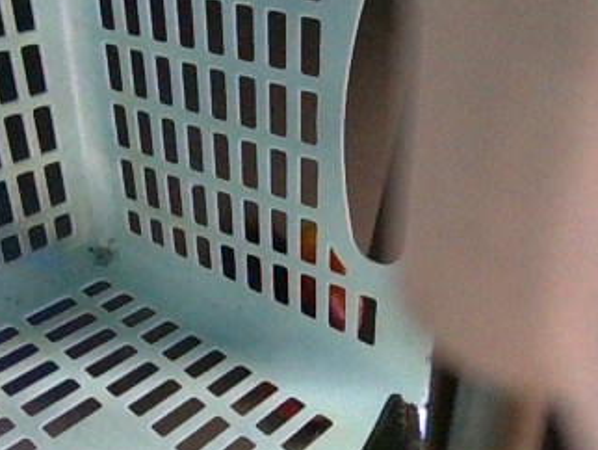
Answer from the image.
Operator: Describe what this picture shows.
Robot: A close view into a pale blue-green plastic basket with rows of slots, with a blurred beige-pink shape covering much of the right side and bits of red and orange showing through some slots.
Operator: Guess how far the basket wall located at (210,51) is from the lens. Use inches. A rough figure will do.
Robot: 12 in
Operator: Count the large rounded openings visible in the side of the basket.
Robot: There is one large rounded opening.
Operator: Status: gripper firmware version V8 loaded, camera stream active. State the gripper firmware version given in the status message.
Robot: V8
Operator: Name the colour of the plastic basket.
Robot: Pale blue-green
